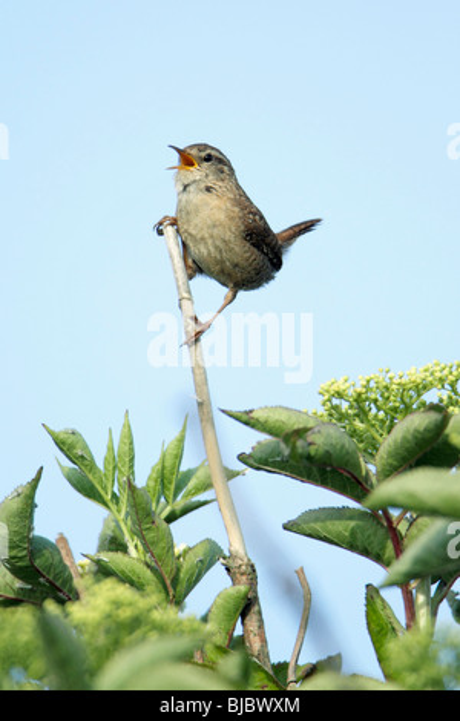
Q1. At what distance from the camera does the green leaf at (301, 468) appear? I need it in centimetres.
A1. 56.2

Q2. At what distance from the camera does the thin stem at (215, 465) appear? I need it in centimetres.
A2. 58.6

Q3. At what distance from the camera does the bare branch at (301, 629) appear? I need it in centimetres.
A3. 55.8

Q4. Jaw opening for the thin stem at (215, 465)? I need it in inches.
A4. 0.2

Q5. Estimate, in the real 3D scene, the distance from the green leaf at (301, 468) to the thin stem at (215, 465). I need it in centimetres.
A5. 4.4

